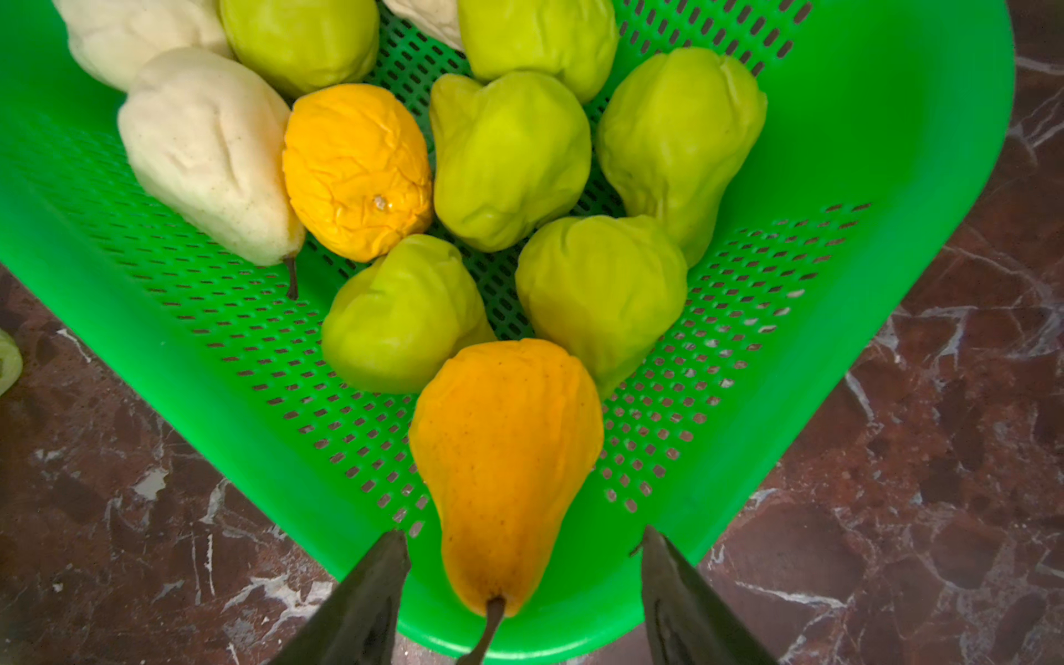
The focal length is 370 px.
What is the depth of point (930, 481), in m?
0.203
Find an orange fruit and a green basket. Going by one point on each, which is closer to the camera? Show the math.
Orange fruit: pixel (356, 151), depth ≈ 15.3 cm
Green basket: pixel (884, 79), depth ≈ 13.1 cm
Depths: 13.1 < 15.3
Closer to the camera: green basket
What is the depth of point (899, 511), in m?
0.203
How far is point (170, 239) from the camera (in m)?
0.162
